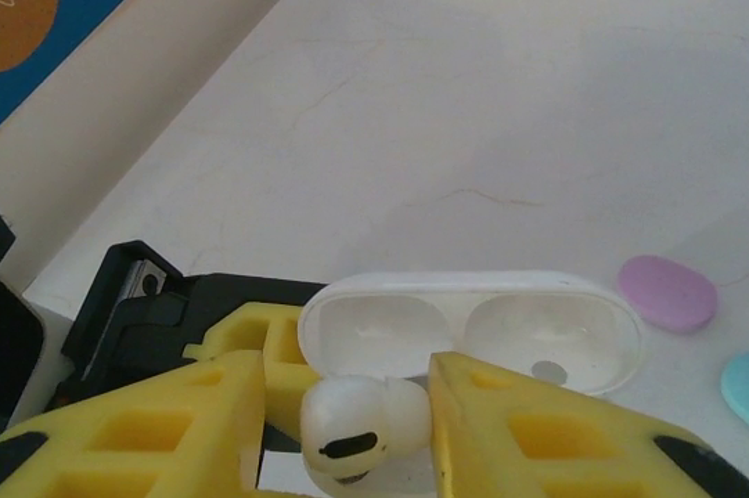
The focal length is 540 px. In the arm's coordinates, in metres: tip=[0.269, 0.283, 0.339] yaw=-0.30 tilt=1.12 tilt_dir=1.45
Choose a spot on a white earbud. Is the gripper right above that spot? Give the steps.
White earbud: at (367, 418)
Going straight down, the gripper lands at: (347, 377)
Error right in the image: about 0.006 m
Error up in the image: about -0.009 m
Image right, in the arm's axes = (cos(yaw), sin(yaw)) = (cos(-0.30), sin(-0.30)) = (0.955, -0.296)
Image up, in the arm's axes = (-sin(yaw), cos(yaw)) = (0.296, 0.955)
Move = error right * image right + error up * image up = 0.006 * (0.955, -0.296) + (-0.009) * (0.296, 0.955) = (0.003, -0.010) m
Goal = tip + move = (0.269, 0.283) + (0.003, -0.010) = (0.272, 0.273) m
Length of the move = sqrt(0.003^2 + (-0.010)^2) = 0.010 m
Lined up (within 0.02 m)? 0.010 < 0.02, so yes
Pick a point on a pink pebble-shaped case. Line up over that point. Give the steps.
Pink pebble-shaped case: at (669, 293)
Going straight down, the gripper lands at: (347, 377)
Error right in the image: about 0.116 m
Error up in the image: about 0.124 m
Image right, in the arm's axes = (cos(yaw), sin(yaw)) = (cos(-0.30), sin(-0.30)) = (0.955, -0.296)
Image up, in the arm's axes = (-sin(yaw), cos(yaw)) = (0.296, 0.955)
Move = error right * image right + error up * image up = 0.116 * (0.955, -0.296) + 0.124 * (0.296, 0.955) = (0.147, 0.084) m
Goal = tip + move = (0.269, 0.283) + (0.147, 0.084) = (0.416, 0.367) m
Length of the move = sqrt(0.147^2 + 0.084^2) = 0.169 m
Lined up before moving (within 0.02 m)? 0.169 >= 0.02, so no
